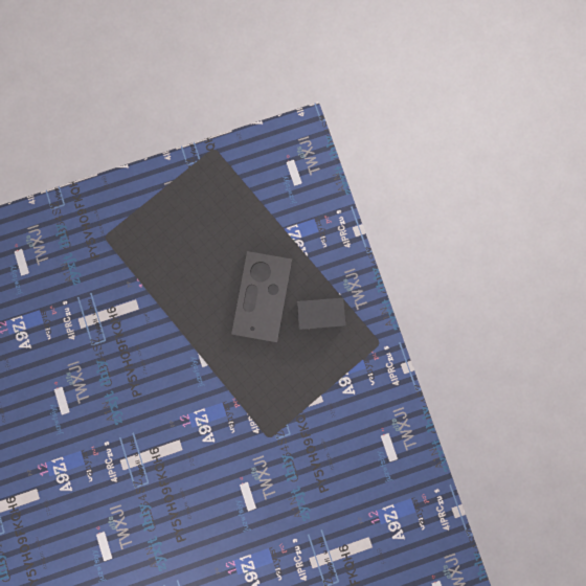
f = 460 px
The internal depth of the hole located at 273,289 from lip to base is 1.4 centimeters.
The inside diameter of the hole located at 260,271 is 4.2 centimeters.
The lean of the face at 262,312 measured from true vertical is 90 deg.
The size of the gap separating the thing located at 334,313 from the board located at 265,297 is 2.5 centimeters.
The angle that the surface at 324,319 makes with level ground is 0 deg.
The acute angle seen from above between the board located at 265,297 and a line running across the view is 80 deg.
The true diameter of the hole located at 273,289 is 2.3 centimeters.
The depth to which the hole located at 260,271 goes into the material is 1.4 centimeters.
